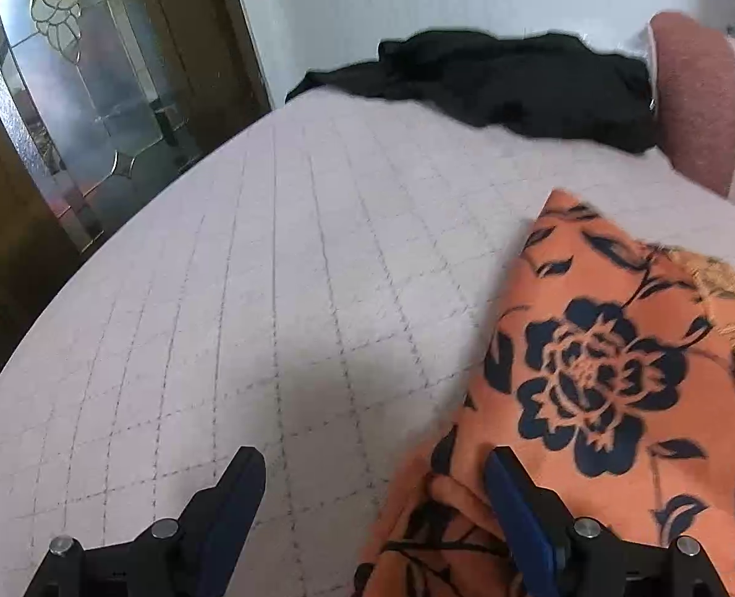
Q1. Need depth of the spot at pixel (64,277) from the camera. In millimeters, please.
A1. 579 millimeters

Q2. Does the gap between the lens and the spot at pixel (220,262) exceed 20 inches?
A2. no

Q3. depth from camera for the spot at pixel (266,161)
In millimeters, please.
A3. 372 millimeters

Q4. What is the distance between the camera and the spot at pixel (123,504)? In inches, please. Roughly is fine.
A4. 5 inches

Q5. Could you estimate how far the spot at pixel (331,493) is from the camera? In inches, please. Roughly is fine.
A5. 5 inches

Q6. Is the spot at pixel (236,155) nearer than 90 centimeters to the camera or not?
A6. yes

